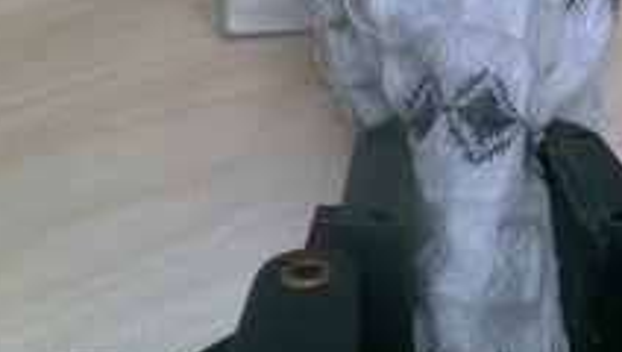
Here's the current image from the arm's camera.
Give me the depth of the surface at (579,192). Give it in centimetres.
7.7 centimetres.
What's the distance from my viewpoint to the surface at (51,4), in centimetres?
14.5 centimetres.
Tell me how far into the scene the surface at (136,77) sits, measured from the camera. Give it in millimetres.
137 millimetres.
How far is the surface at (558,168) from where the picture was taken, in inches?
3.2 inches.
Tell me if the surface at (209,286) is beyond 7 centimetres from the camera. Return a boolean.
True
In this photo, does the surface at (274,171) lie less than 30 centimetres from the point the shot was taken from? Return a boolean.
True
